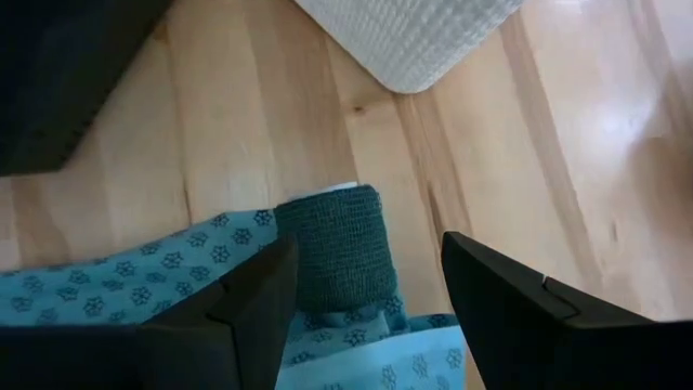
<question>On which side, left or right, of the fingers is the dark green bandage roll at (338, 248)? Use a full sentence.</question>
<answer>To bring the tool in line with the dark green bandage roll at (338, 248), nudge it left.</answer>
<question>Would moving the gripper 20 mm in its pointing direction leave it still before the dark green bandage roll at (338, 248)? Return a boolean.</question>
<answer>true</answer>
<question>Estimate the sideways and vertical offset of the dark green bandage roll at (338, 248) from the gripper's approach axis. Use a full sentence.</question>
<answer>Aligning the claw with the dark green bandage roll at (338, 248) in the gripper's frame takes 12 mm to the left and 21 mm down.</answer>
